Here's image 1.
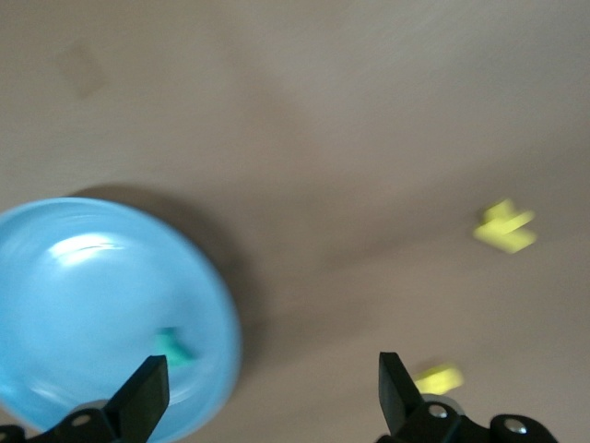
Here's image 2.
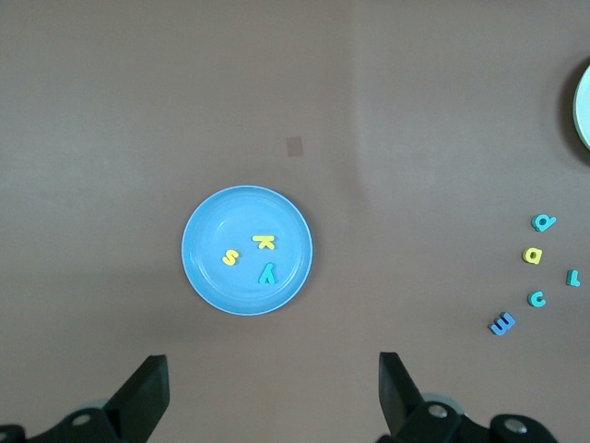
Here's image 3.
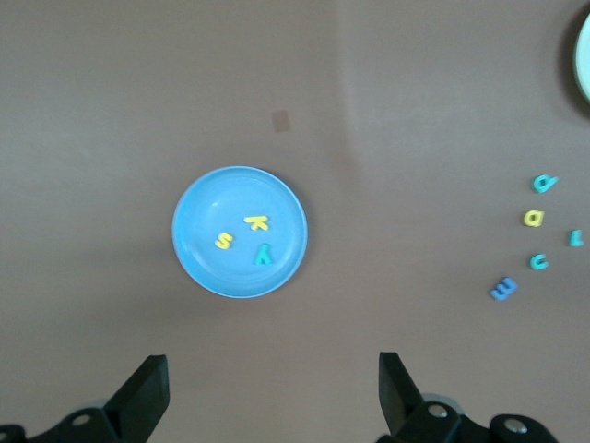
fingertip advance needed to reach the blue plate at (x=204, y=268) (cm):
38.6
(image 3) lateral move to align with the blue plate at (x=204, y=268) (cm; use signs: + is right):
-13.5
